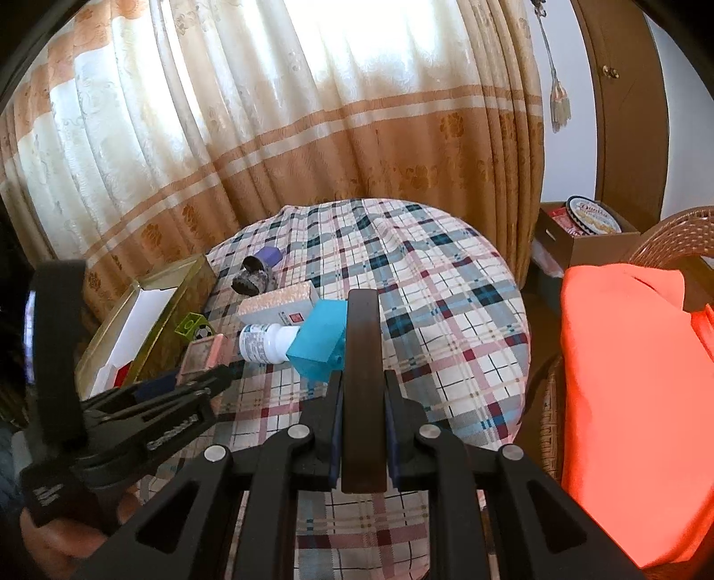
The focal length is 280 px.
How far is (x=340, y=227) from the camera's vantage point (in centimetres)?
41.2

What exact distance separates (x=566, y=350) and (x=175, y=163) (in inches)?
38.24

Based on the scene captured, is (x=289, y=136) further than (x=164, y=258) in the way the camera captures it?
No

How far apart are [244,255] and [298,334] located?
0.288m

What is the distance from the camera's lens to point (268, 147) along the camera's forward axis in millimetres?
555

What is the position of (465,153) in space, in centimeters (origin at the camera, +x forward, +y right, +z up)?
(67.4, 30.9, 45.3)

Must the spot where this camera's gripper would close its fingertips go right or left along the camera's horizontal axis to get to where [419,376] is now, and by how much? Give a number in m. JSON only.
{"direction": "right", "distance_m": 0.040}

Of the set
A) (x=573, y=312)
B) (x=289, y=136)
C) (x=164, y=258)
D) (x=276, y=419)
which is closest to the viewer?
(x=276, y=419)

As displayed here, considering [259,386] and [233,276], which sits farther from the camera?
[233,276]

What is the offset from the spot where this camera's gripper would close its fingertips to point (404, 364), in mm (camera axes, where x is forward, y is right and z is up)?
(69, 32, -6)

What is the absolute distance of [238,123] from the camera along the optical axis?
51.0 centimetres

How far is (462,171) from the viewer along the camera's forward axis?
2.362 feet

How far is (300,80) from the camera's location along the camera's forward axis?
1.450 feet

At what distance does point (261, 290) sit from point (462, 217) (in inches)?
28.62

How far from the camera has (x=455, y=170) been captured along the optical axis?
723mm

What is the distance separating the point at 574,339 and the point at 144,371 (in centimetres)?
51.8

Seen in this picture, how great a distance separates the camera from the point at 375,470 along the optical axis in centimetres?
8.6

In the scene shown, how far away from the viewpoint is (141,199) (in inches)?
23.53

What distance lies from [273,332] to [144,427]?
0.144m

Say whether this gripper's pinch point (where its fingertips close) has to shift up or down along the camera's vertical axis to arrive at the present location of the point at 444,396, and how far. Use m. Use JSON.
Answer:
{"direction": "down", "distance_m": 0.021}

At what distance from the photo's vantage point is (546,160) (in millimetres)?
737

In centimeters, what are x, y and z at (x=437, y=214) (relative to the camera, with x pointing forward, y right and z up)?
(35.3, 10.6, 12.8)

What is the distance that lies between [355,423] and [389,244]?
0.880 feet

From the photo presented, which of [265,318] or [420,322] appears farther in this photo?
[265,318]

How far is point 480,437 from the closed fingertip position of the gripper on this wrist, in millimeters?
81

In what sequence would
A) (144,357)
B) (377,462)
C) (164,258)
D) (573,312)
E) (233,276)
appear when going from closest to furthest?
(377,462), (144,357), (573,312), (233,276), (164,258)

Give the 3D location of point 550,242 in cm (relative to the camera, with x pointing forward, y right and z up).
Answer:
(76.3, 65.9, 22.6)
